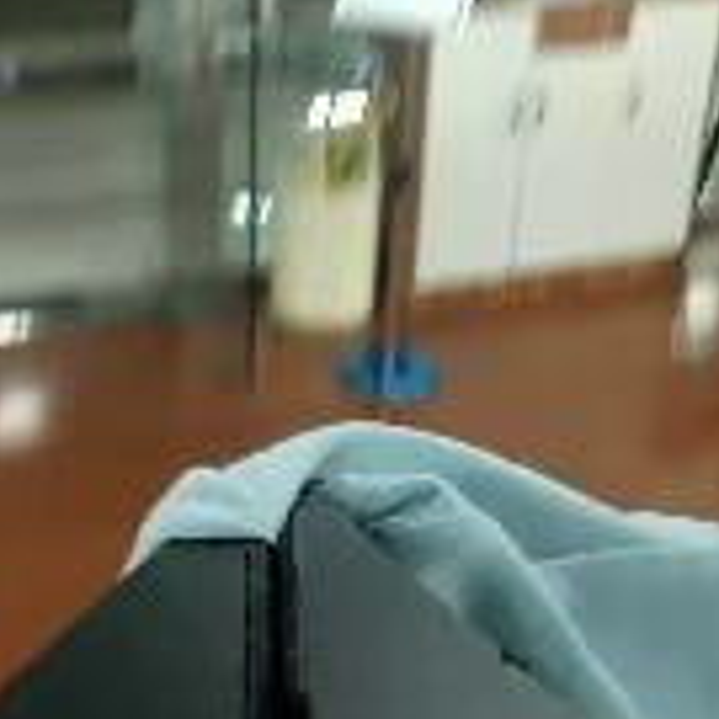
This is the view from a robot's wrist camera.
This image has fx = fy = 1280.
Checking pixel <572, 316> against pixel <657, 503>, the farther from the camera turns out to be pixel <572, 316>.
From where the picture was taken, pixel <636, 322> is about 3.34 m away.
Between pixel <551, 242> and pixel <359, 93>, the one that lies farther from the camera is pixel <551, 242>.
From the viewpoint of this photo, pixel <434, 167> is 3.18 m away.
